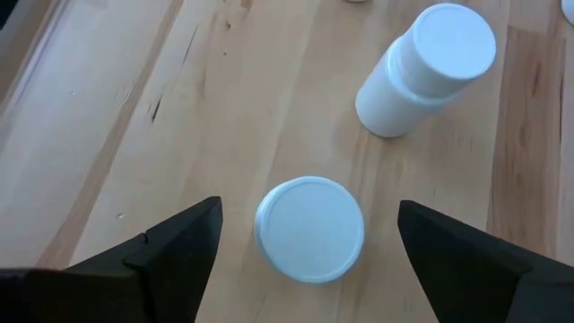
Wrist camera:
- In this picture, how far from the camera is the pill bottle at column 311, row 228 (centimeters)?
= 9.6
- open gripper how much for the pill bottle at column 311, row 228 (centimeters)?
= 3.4
